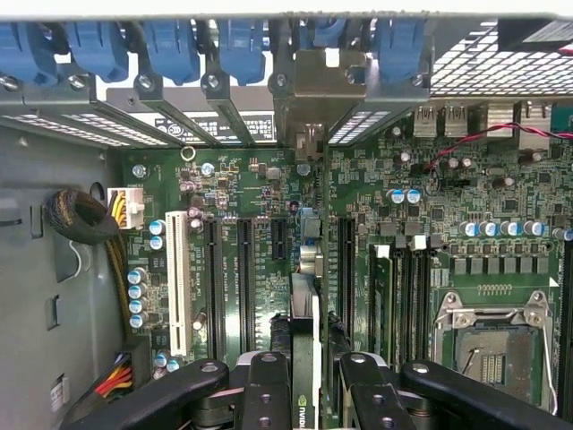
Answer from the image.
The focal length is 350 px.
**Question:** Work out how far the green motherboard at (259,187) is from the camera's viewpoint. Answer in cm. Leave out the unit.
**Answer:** 21.6

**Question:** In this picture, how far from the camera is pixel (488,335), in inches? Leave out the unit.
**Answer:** 8.8

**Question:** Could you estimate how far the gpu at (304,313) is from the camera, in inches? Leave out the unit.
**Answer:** 5.7

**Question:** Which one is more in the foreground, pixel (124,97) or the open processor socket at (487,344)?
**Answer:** pixel (124,97)

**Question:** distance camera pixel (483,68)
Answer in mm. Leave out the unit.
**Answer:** 138

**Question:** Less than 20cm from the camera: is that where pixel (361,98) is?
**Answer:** Yes

